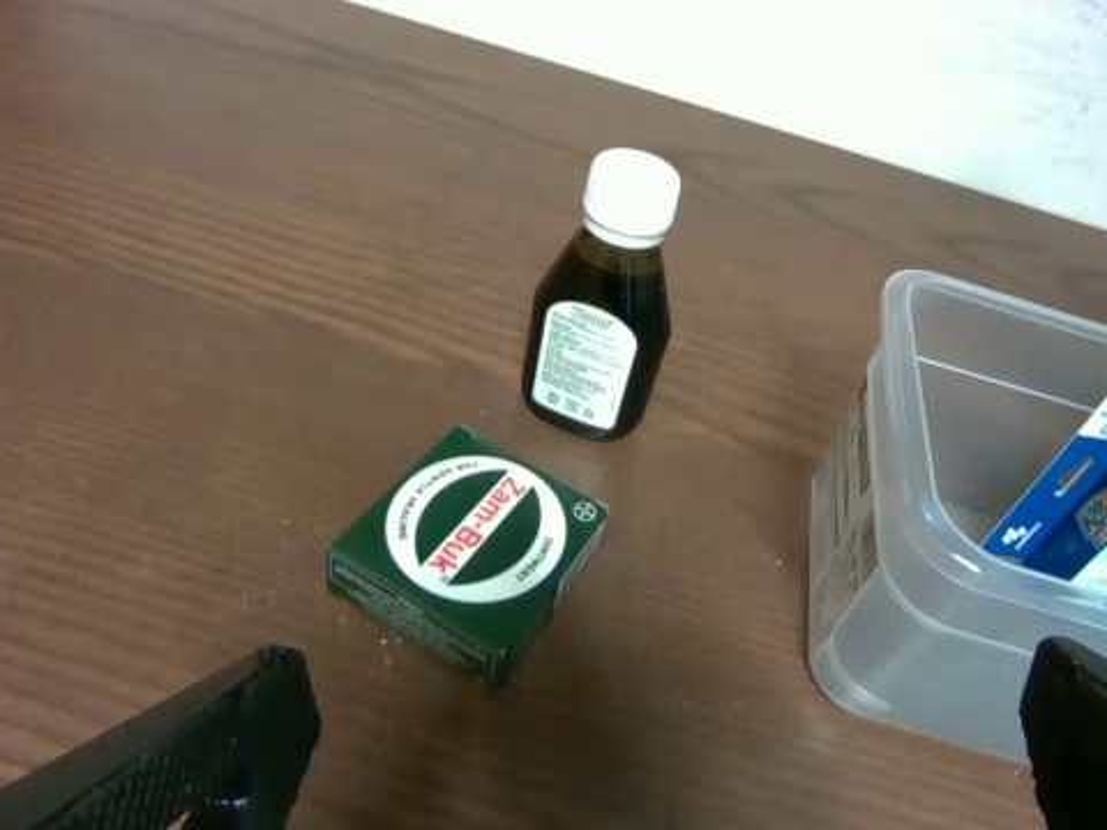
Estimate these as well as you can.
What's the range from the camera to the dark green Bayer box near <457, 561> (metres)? Roughly 0.229 metres
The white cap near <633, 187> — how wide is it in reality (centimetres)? Roughly 2.9 centimetres
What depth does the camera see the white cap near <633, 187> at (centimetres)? Roughly 24.2 centimetres
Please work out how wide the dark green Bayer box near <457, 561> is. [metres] Roughly 0.063 metres
